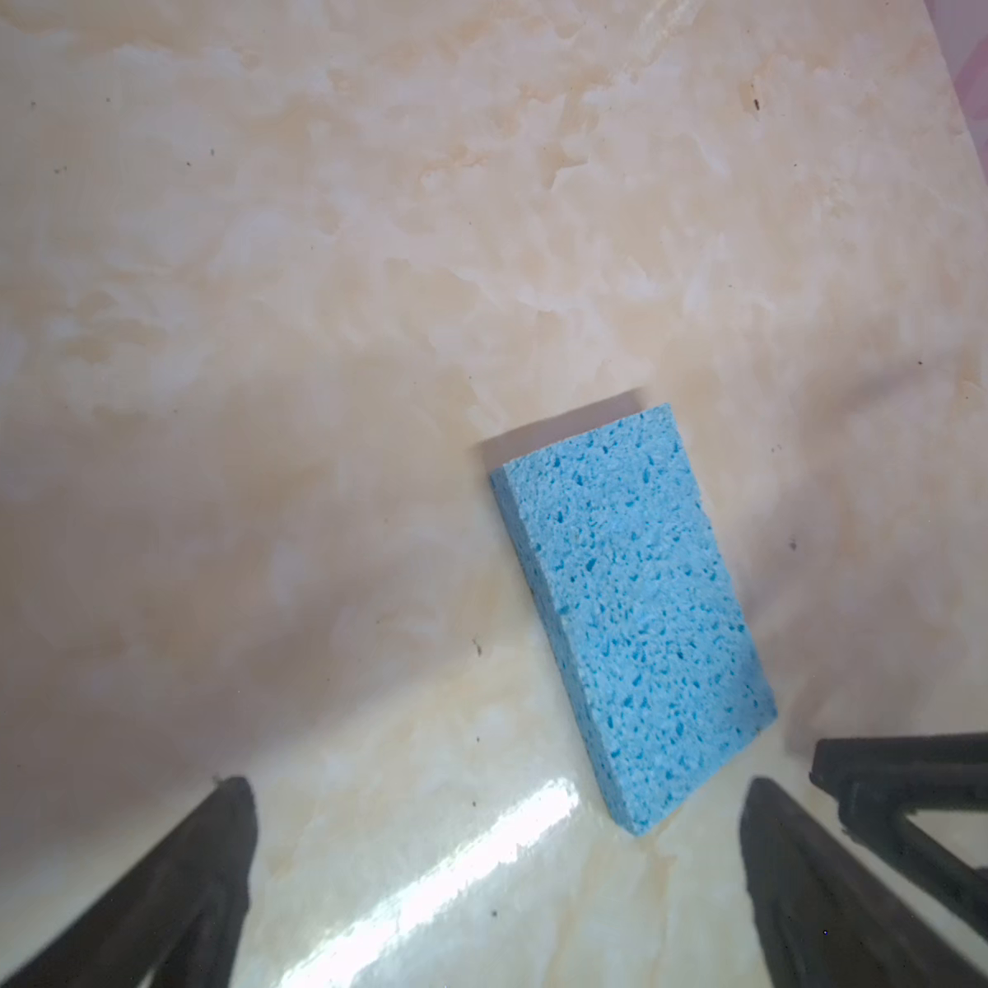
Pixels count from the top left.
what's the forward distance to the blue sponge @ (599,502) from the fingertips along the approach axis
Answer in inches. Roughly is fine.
Around 4 in forward.
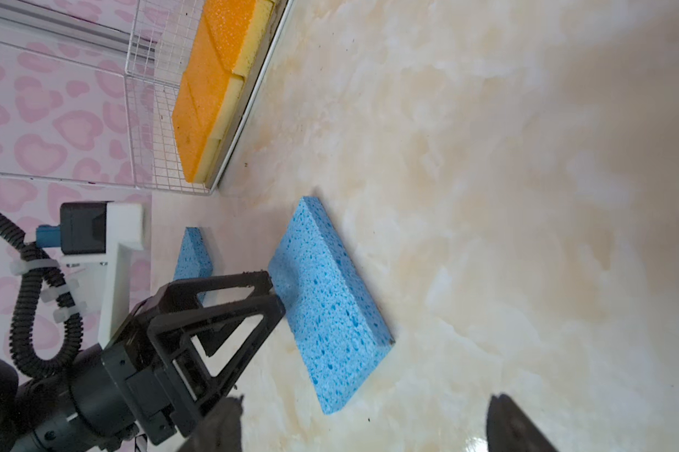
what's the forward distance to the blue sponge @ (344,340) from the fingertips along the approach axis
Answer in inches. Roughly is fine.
Around 4 in forward.
